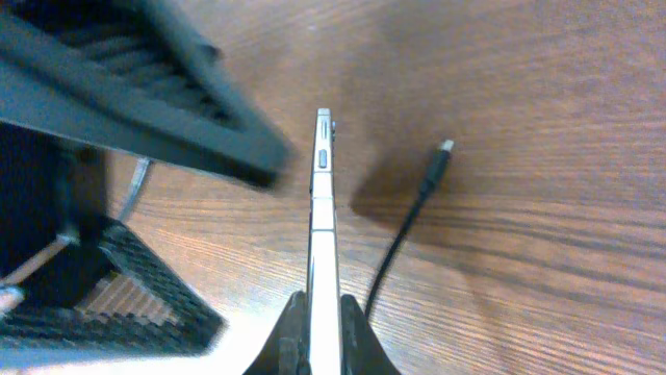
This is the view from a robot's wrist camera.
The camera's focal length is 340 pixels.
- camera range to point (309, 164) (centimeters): 24.3
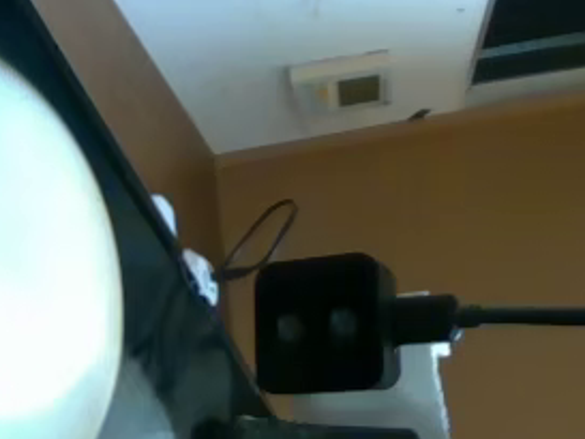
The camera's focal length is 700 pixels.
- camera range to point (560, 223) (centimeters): 94.3
